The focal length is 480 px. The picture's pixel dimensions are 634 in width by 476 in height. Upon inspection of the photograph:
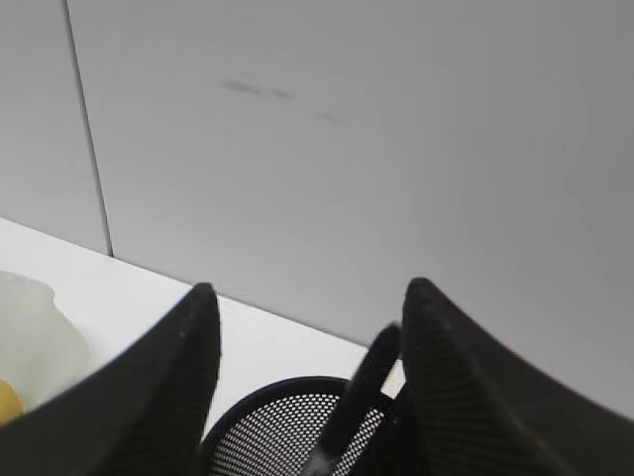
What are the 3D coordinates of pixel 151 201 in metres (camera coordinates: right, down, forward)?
(-0.130, -0.014, 0.379)

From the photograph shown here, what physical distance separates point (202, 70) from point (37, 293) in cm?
18.1

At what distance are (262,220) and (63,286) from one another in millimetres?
165

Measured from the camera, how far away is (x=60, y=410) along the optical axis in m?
0.07

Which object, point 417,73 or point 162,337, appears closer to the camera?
point 162,337

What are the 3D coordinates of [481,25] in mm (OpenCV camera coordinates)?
(77, -92, 232)

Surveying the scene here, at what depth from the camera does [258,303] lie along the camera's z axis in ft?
1.25

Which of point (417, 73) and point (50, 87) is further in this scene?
point (50, 87)

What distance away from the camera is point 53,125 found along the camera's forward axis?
0.38m

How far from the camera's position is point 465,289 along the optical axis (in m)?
0.30

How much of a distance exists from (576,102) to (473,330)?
18.1cm

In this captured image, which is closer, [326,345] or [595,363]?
[595,363]

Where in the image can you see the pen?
(357, 392)

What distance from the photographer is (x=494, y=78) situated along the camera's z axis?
24.0 cm

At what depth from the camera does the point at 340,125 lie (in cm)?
28.3

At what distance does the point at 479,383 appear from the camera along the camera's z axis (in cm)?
7.7

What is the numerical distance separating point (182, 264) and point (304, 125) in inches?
6.97

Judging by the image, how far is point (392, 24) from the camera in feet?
0.81
